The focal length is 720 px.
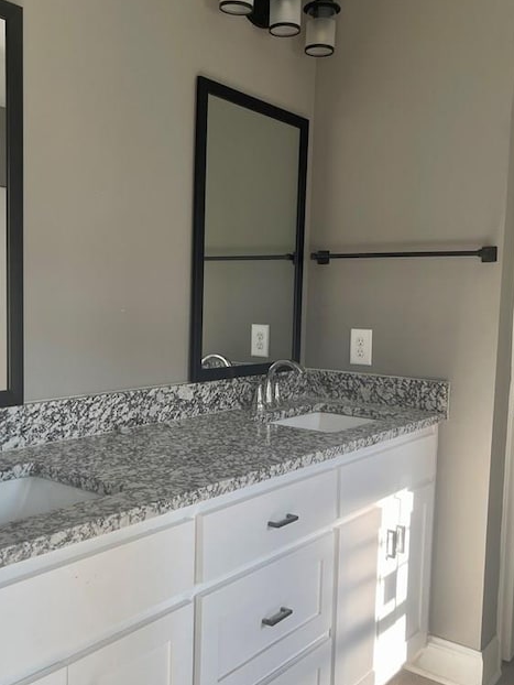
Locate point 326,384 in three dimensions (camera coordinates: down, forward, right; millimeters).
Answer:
(155, 2642, 252)

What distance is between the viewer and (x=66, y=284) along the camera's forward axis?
5.84 feet

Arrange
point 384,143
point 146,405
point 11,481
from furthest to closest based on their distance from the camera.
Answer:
point 384,143 > point 146,405 > point 11,481

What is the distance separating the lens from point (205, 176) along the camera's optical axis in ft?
7.09

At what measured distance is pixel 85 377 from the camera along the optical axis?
1.85 meters

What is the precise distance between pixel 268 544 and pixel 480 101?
1.54 meters

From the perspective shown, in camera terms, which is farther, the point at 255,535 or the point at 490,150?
the point at 490,150

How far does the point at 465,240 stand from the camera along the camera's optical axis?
7.71 feet

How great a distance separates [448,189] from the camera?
238cm

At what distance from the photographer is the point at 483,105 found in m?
2.30

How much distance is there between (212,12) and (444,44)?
0.77 metres

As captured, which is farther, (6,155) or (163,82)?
(163,82)

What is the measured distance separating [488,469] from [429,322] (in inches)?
20.0

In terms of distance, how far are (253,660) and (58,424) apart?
71cm

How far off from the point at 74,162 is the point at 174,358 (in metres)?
0.64

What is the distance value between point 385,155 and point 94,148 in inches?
43.8

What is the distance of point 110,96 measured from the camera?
1.85 metres

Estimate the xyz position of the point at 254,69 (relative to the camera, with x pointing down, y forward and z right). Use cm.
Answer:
(-88, 235, -1)

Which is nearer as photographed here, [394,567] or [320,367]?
[394,567]

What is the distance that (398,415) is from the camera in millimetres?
2315

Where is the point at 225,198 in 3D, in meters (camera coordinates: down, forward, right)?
(-0.45, 2.27, -0.10)

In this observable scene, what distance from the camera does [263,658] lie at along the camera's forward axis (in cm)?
164

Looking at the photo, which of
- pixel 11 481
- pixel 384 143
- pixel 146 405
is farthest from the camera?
pixel 384 143
